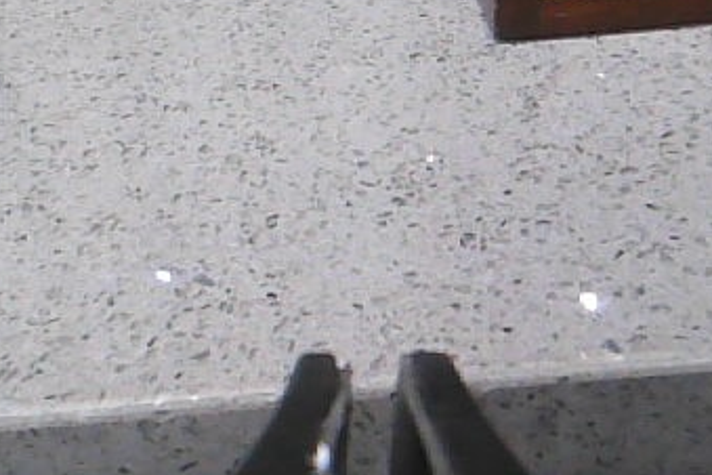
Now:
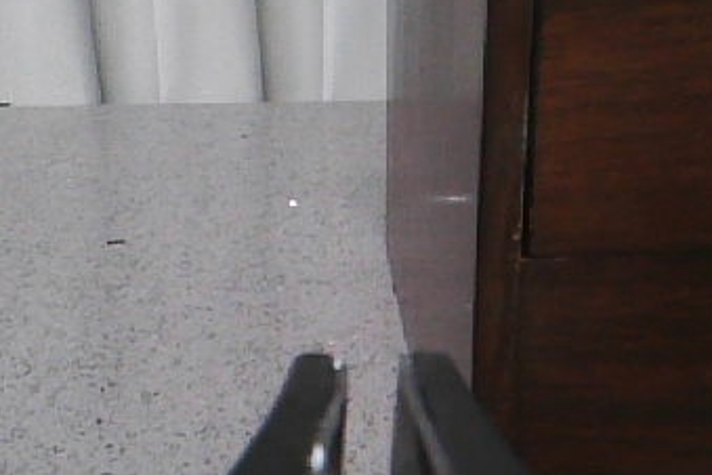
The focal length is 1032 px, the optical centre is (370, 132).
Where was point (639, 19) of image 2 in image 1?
out of view
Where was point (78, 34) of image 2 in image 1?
out of view
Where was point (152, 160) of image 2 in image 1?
out of view
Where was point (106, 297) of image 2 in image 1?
out of view
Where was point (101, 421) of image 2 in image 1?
out of view
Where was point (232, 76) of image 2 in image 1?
out of view
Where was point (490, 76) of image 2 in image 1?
out of view
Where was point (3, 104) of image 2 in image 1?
out of view
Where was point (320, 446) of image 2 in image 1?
on the gripper
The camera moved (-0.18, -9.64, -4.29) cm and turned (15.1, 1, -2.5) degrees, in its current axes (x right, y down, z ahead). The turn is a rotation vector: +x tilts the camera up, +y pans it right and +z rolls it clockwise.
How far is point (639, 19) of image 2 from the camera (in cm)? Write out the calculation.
Match in image 1: out of view, so can't triangulate
Depth ≈ 25.9 cm
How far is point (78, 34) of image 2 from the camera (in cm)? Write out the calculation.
Match in image 1: out of view, so can't triangulate
Depth ≈ 79.9 cm
